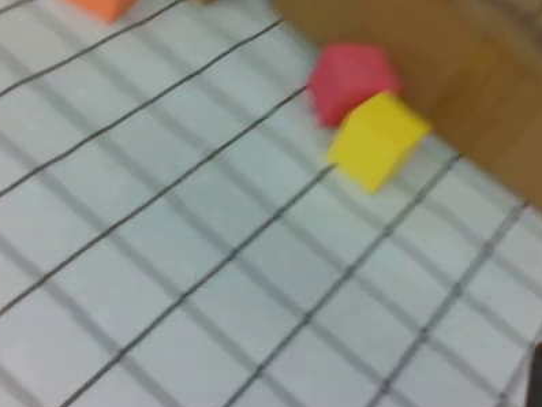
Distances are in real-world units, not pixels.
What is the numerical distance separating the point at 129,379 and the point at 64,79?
0.559 feet

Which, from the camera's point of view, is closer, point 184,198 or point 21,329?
point 21,329

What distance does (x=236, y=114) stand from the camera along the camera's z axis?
459 millimetres

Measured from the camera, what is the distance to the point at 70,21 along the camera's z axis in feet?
1.509

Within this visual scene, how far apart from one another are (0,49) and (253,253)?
17.1 cm

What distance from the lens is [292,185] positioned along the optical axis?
44.1 centimetres

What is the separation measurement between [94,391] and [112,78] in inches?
7.09

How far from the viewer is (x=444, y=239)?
454 millimetres

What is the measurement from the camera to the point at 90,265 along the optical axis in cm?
37.0

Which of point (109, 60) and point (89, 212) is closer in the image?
point (89, 212)

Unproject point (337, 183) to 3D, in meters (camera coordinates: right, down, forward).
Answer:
(0.037, -0.011, 0.452)

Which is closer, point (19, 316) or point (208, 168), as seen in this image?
point (19, 316)

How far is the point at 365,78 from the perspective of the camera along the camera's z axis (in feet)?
1.501

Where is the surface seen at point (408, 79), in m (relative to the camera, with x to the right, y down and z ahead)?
(0.081, -0.073, 0.487)

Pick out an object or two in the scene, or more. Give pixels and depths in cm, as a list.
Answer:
- yellow cube [374,139]: 43.4 cm

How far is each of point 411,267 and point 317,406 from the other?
10.3 centimetres

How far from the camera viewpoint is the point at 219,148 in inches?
17.28

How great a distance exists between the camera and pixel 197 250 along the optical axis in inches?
15.49
